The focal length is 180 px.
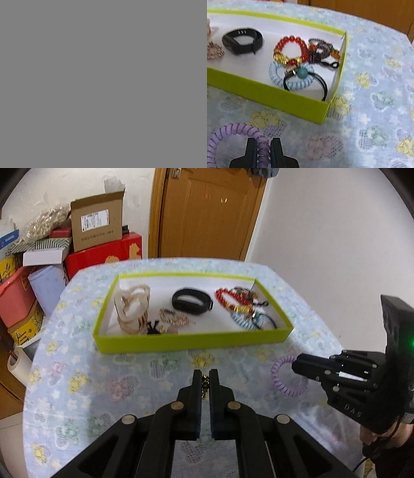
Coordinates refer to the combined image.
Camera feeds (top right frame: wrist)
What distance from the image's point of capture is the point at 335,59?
0.829ft

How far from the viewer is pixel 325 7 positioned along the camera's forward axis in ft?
3.19

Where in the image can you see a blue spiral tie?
(276, 78)

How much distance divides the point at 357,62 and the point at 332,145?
5.73 inches

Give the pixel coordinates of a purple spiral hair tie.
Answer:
(217,148)

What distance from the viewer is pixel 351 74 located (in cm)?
24.0

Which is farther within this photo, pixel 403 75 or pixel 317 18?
pixel 317 18

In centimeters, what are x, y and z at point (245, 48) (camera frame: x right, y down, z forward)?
(-8.6, -4.9, 22.4)

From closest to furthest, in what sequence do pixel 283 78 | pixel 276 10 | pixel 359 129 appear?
pixel 359 129 → pixel 283 78 → pixel 276 10

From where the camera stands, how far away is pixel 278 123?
6.58 inches

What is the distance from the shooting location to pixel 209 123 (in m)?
0.15

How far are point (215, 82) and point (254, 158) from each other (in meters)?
0.13

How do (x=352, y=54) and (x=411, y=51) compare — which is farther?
(x=411, y=51)

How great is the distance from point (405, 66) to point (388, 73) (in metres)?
0.06

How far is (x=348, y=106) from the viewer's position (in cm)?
19.8

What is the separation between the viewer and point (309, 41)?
0.26 metres

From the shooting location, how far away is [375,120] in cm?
19.0

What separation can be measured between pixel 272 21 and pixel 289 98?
0.559 feet

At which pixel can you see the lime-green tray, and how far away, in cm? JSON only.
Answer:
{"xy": [234, 83], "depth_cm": 16.8}

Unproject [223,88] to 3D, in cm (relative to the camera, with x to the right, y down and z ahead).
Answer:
(-9.6, 0.5, 18.1)
